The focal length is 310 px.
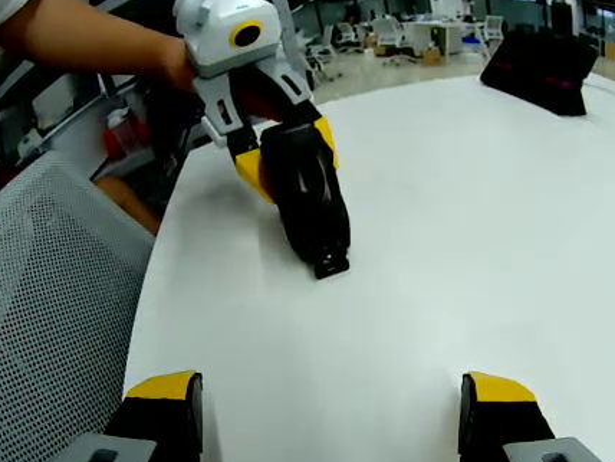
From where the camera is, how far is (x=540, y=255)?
0.162 meters

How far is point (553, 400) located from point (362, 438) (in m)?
0.097

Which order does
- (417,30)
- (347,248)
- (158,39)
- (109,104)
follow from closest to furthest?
1. (347,248)
2. (158,39)
3. (109,104)
4. (417,30)

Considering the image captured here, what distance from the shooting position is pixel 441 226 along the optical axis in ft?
0.691

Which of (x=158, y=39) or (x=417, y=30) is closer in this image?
(x=158, y=39)

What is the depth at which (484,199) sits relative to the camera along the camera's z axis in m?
0.220

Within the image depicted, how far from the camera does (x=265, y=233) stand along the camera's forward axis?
0.258 m

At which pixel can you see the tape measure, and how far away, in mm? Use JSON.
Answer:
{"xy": [309, 195], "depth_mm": 190}

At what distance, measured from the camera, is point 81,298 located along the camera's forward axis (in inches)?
8.17

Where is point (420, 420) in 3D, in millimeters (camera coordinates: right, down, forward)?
(51, 89, 115)

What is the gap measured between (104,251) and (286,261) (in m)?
0.191

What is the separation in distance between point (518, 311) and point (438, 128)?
26.9 centimetres

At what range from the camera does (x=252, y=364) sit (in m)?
0.163

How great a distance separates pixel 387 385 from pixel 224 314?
0.117m

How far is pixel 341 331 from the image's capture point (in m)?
0.167

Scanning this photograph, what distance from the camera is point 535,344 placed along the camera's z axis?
0.121 meters

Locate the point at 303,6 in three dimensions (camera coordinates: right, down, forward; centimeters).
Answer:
(-14.6, -395.9, 432.9)

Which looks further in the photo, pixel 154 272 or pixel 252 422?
pixel 154 272
